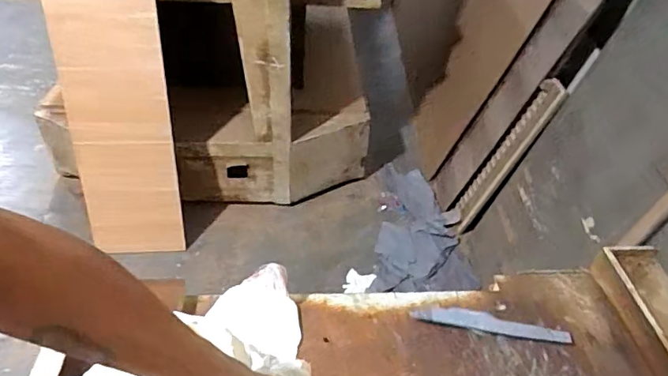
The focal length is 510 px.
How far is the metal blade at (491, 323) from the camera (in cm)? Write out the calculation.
Edge pixels: (413, 311), (572, 338)
Physical span: about 21.7 cm
Span in the image = sqrt((572 - 413)^2 + (338 - 311)^2) = 161 px
Distance from the camera = focal length * physical span / span in the image = 510 * 21.7 / 161 = 68.7 cm
